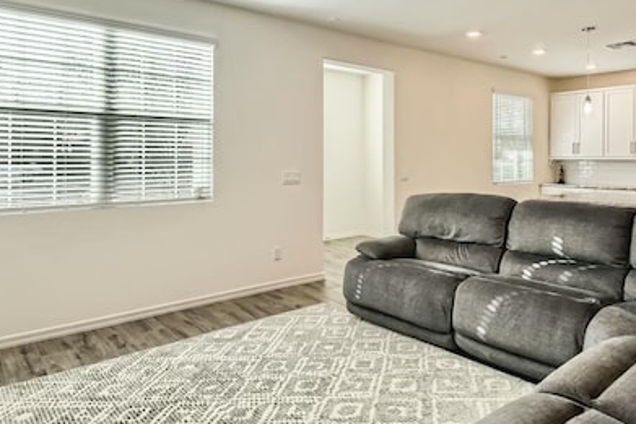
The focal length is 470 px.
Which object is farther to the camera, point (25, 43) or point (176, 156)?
point (176, 156)

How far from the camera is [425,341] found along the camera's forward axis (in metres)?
3.17

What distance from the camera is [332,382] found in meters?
2.70

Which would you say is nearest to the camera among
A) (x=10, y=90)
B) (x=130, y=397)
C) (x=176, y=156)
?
(x=130, y=397)

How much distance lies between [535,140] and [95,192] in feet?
22.2

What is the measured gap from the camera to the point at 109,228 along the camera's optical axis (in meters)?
3.67

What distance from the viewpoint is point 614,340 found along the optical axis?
1980 millimetres

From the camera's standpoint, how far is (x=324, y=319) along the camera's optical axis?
3.71 meters

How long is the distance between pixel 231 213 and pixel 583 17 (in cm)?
387

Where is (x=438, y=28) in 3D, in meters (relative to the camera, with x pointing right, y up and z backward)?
(1.29, 1.97, -4.85)

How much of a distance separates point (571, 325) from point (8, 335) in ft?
11.4

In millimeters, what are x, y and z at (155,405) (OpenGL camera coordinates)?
(-808, -952, -2475)

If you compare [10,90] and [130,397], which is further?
[10,90]

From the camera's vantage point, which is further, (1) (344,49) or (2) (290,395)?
(1) (344,49)

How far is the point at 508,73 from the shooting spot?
7.09m

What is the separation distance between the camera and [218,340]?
10.9ft

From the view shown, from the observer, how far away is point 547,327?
2470mm

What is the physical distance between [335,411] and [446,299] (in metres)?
1.00

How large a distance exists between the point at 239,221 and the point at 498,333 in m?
2.48

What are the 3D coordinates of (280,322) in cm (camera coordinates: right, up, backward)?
(-28, -82, -366)

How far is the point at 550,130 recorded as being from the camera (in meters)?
7.89

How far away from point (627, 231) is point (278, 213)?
289 cm

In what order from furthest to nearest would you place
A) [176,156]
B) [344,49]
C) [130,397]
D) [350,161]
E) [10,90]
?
1. [350,161]
2. [344,49]
3. [176,156]
4. [10,90]
5. [130,397]
